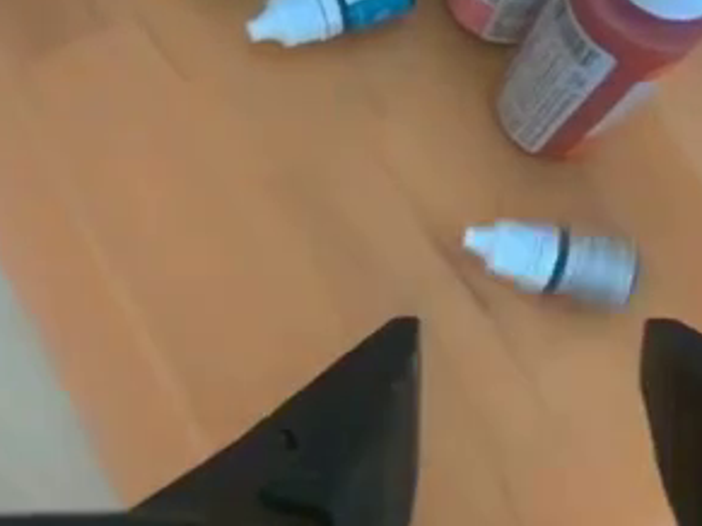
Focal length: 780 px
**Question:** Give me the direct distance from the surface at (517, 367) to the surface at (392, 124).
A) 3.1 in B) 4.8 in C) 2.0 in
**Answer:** A)

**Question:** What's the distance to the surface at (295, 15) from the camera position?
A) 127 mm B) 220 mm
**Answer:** B)

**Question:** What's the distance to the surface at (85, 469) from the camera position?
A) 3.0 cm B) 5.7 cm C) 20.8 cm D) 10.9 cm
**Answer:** C)

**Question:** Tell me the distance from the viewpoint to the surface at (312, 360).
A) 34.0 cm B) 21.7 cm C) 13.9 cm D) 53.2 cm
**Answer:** B)

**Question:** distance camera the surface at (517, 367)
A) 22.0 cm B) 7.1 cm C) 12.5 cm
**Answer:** A)

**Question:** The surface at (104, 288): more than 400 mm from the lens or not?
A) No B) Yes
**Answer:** A)

